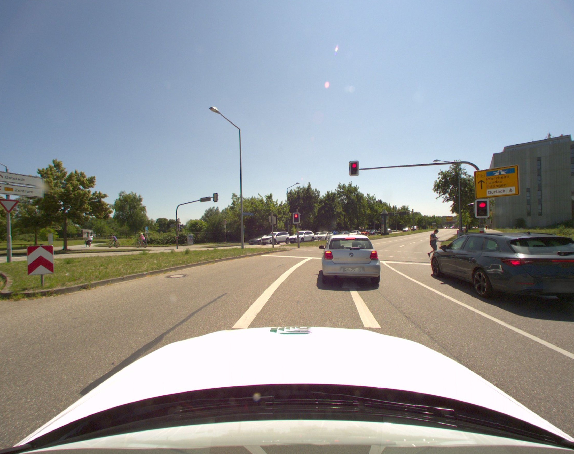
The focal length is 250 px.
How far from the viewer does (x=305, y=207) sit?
4853 cm

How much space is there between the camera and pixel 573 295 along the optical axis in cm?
510

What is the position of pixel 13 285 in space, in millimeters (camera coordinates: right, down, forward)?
(-8046, 1688, 7298)

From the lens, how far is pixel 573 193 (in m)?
68.2

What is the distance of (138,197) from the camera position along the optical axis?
57.2m

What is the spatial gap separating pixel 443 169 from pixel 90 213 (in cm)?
4509

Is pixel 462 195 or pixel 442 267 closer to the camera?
pixel 442 267

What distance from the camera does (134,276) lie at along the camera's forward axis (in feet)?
28.2

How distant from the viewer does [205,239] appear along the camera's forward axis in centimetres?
4066

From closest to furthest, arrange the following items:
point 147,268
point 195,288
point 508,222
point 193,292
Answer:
point 193,292 < point 195,288 < point 147,268 < point 508,222

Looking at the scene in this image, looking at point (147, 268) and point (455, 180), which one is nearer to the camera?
point (147, 268)

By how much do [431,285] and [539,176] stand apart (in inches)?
3770

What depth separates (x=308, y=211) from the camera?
48113 mm

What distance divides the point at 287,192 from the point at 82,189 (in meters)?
32.4

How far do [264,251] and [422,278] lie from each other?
11.4 metres

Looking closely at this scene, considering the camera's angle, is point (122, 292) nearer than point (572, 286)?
No

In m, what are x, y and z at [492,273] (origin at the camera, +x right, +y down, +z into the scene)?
(4.33, 0.96, 5.27)

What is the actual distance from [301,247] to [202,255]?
36.3 feet

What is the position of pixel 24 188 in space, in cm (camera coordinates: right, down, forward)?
(-1455, -211, 1388)

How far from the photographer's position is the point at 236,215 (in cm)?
4332

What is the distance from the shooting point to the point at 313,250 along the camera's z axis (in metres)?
19.8

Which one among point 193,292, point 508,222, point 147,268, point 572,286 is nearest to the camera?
point 572,286

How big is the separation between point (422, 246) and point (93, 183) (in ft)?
122
